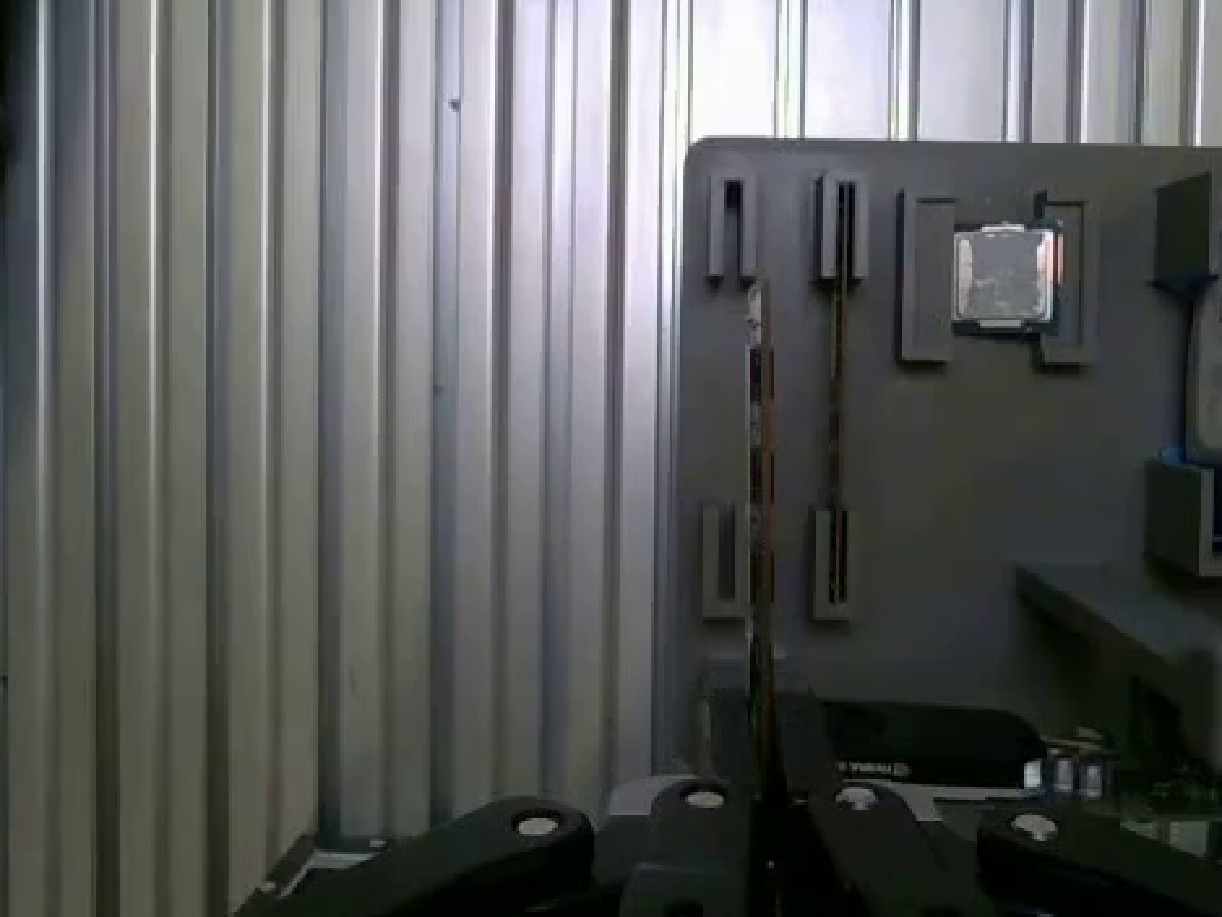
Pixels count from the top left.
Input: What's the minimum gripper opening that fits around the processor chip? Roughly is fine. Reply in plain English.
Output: 3 centimetres or so.
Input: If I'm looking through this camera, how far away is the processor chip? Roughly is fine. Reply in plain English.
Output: Approximately 34 centimetres.
